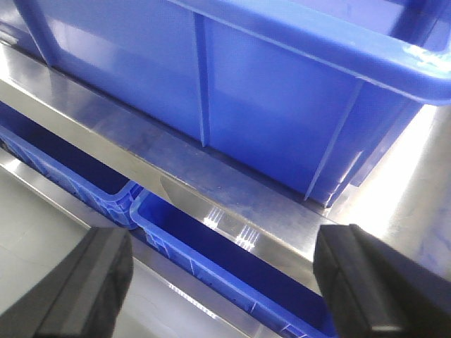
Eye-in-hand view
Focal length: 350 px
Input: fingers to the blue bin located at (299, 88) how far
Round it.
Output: About 5 inches
